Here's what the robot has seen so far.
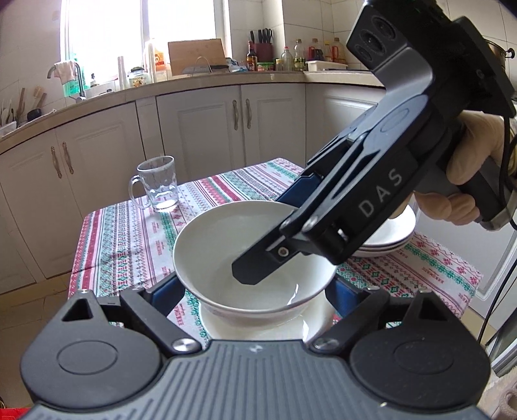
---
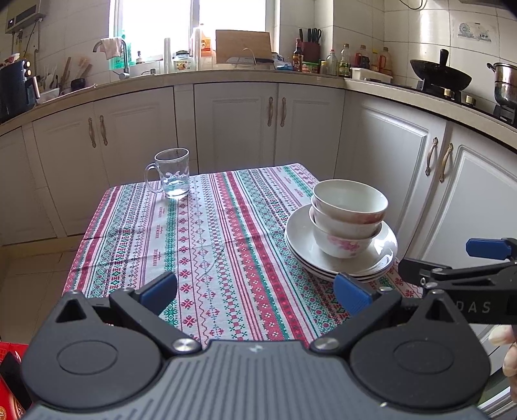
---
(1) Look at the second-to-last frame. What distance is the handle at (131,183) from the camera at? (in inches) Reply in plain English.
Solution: Measured from the camera, the handle at (131,183) is 16.8 inches away.
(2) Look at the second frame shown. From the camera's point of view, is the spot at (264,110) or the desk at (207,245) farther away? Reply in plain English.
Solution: Checking the desk at (207,245) against the spot at (264,110), the farther from the camera turns out to be the spot at (264,110).
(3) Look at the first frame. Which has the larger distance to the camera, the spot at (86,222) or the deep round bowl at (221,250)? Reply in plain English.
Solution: Out of the spot at (86,222) and the deep round bowl at (221,250), the one further from the camera is the spot at (86,222).
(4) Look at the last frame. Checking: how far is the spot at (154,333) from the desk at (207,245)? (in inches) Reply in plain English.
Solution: As the crow flies, the spot at (154,333) to the desk at (207,245) is 13.4 inches.
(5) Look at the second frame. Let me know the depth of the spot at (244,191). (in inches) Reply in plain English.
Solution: The spot at (244,191) appears at a camera distance of 21.8 inches.
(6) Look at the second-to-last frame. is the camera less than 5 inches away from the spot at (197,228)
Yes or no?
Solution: No
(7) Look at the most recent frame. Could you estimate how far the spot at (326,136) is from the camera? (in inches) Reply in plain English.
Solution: The camera sees the spot at (326,136) at a depth of 46.4 inches.
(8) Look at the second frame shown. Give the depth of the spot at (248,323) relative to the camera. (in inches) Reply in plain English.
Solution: The scene depth at the spot at (248,323) is 10.8 inches.
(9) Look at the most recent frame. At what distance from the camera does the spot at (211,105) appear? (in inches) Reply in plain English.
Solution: The z-distance from the camera to the spot at (211,105) is 37.9 inches.
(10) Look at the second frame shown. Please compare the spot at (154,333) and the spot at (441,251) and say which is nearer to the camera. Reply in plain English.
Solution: Of the spot at (154,333) and the spot at (441,251), the shallower in depth is the spot at (154,333).
